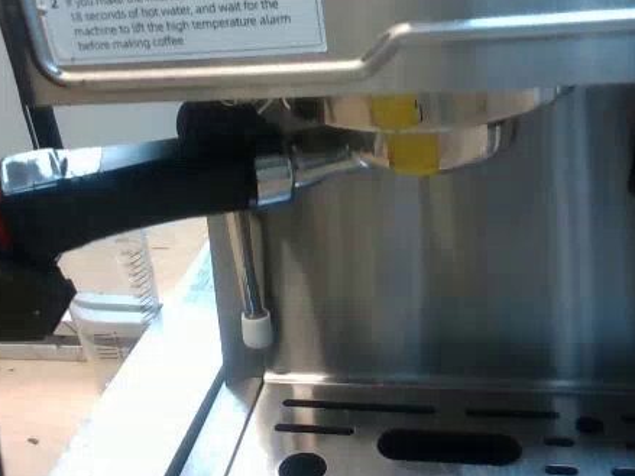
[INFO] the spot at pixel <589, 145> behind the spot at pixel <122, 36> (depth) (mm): 105
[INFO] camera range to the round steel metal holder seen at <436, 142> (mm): 262
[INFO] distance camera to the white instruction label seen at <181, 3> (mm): 212
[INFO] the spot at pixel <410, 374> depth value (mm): 387
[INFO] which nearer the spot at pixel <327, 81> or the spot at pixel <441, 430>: spot at pixel <327, 81>
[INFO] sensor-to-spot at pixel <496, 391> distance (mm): 374
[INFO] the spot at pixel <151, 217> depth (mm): 274
